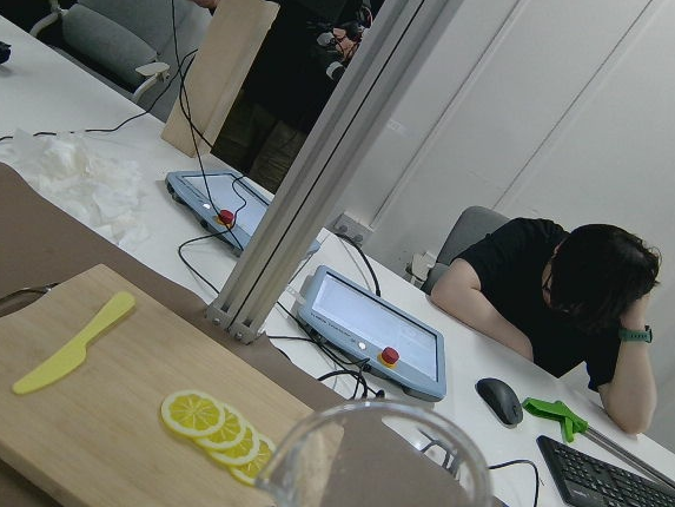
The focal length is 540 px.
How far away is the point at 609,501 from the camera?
980mm

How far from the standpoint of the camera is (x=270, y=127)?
1602 mm

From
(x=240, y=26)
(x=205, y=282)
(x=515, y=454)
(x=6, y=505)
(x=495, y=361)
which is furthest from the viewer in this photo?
(x=495, y=361)

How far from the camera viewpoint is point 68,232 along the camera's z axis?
65.9 cm

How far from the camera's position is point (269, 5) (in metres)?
1.155

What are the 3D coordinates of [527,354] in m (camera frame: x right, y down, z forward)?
(0.467, 0.248, 1.358)

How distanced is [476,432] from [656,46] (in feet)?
6.214

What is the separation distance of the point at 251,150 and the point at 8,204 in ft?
3.388

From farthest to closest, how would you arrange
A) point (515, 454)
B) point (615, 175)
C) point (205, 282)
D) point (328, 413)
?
point (615, 175) → point (515, 454) → point (205, 282) → point (328, 413)

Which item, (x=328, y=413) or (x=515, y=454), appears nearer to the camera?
(x=328, y=413)

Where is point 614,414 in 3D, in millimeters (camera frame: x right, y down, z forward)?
(647, 376, 1294)

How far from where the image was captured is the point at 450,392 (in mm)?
1036

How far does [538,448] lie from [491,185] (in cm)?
159.3

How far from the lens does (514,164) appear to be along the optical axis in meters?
2.394

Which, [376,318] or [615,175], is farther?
[615,175]

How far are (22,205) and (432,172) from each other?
6.658 ft

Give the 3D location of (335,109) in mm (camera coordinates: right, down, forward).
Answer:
(-2, -144, 539)

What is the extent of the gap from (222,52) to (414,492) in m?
1.197

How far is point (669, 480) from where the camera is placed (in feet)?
3.889

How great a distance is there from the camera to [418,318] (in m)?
1.220

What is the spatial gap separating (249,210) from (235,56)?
34.8 cm

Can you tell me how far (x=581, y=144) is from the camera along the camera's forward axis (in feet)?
7.562

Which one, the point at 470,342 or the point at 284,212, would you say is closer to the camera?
the point at 284,212
